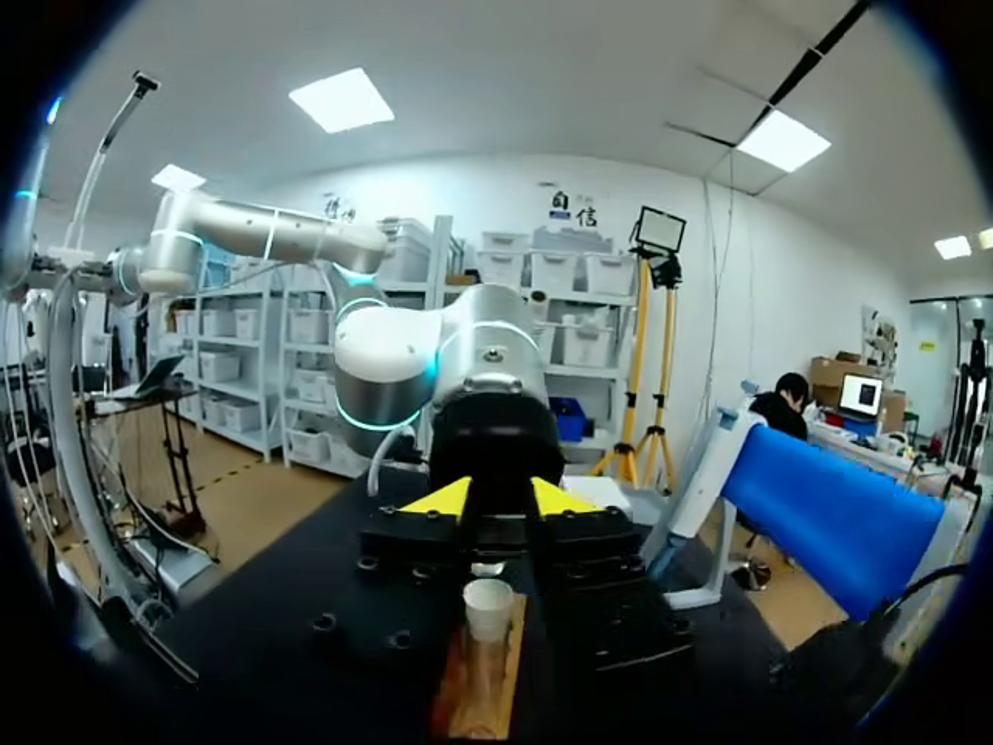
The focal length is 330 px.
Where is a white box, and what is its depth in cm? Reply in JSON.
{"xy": [553, 270], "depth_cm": 182.1}
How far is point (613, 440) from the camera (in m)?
1.852
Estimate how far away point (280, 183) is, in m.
2.490
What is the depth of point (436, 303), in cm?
184.7
